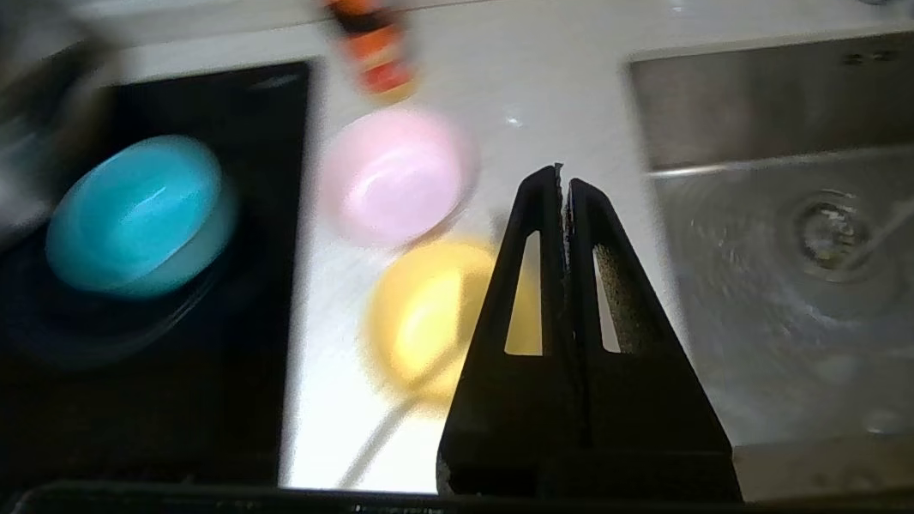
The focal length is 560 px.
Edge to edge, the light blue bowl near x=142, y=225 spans 16.8 cm.
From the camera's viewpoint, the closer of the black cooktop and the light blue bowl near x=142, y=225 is the black cooktop.
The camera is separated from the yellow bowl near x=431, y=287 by 44.2 cm.
